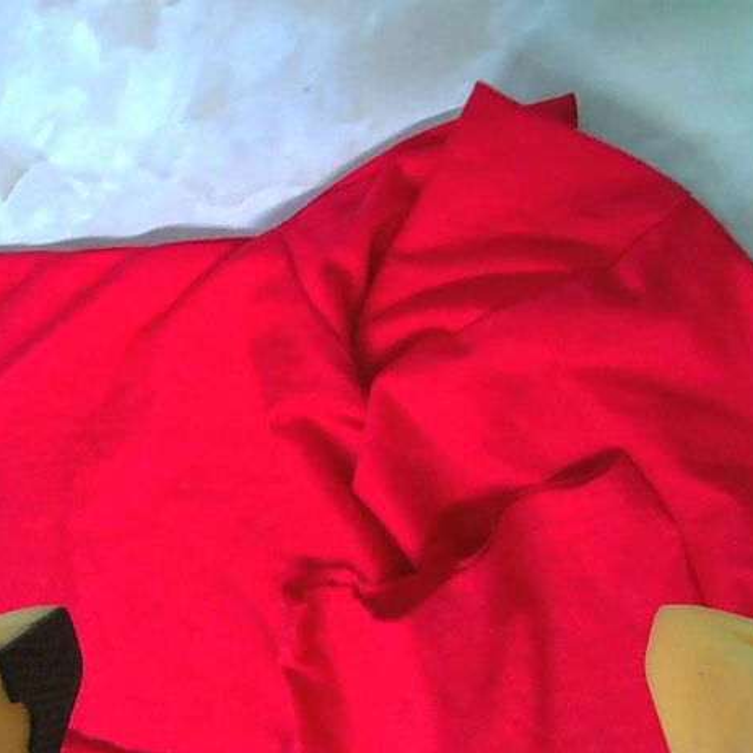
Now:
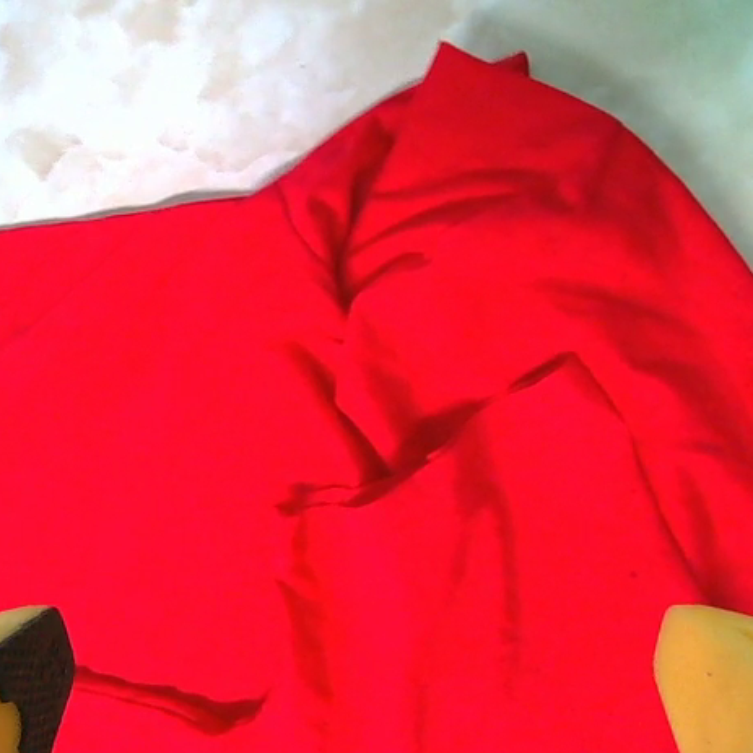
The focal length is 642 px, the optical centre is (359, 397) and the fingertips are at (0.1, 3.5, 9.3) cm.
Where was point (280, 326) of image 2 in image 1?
[287, 396]
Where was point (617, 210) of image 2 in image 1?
[684, 299]
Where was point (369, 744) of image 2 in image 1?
out of view
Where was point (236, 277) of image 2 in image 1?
[233, 333]
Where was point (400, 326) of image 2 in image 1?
[427, 410]
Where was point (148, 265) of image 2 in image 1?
[131, 309]
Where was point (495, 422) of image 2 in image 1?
[532, 516]
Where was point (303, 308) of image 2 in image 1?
[313, 379]
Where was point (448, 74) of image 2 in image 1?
[485, 120]
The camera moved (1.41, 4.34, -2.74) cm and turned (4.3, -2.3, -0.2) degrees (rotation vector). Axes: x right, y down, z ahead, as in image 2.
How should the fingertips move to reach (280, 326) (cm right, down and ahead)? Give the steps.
In image 1: (287, 396)
Lens distortion: small
Without the rotation = (287, 396) rotated by (-4.3, 2.3, 0.2) degrees = (313, 444)
Disparity in y = 444 - 326 = 118 px
Pixels from centre = 444 - 397 = 47 px
Depth = (focal length · move down - pixels from centre · move ahead) / disparity = (642 · 4.34 - 47 · (-2.74)) / 118 = (2786.28 - (-128.78)) / 118 = 2915.06 / 118 = 24.7 cm
Right of the camera = (x - centre x) · depth / focal length = (280 - 359) · 24.7 / 642 = -3.0 cm
Down from the camera = (y - centre y) · depth / focal length = (326 - 397) · 24.7 / 642 = -2.7 cm
From the fingertips = (right, down, depth) - fingertips = (-3.0, -2.7, 24.7) - (0.1, 3.5, 9.3) = (-3.1, -6.2, 15.4) cm
Would the fingertips close on that exact spot? no
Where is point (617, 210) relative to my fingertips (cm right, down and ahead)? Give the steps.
In image 1: (684, 299)
Lens distortion: small
Without the rotation = (684, 299) rotated by (-4.3, 2.3, 0.2) degrees = (714, 347)
Disparity in y = 347 - 210 = 137 px
Pixels from centre = 347 - 397 = -50 px
Depth = (focal length · move down - pixels from centre · move ahead) / disparity = (642 · 4.34 - (-50) · (-2.74)) / 137 = (2786.28 - 137) / 137 = 2649.28 / 137 = 19.3 cm
Right of the camera = (x - centre x) · depth / focal length = (617 - 359) · 19.3 / 642 = 7.8 cm
Down from the camera = (y - centre y) · depth / focal length = (210 - 397) · 19.3 / 642 = -5.6 cm
From the fingertips = (right, down, depth) - fingertips = (7.8, -5.6, 19.3) - (0.1, 3.5, 9.3) = (7.7, -9.1, 10.0) cm
Would the fingertips close on that exact spot? no
